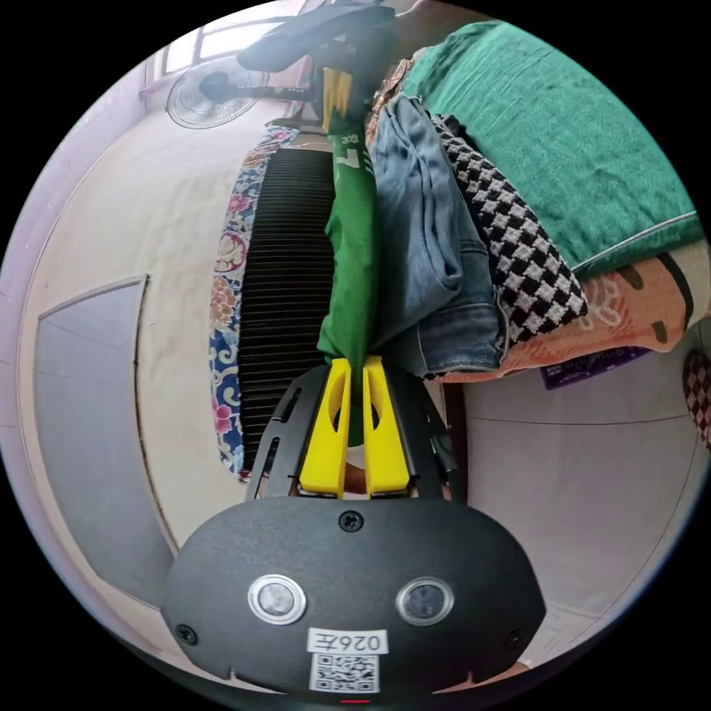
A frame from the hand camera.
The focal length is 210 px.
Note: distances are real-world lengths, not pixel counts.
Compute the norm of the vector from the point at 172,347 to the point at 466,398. approx. 134.0 cm
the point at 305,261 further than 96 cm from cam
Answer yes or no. no
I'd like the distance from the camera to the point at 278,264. approx. 65.8 cm
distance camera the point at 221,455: approx. 54.7 cm
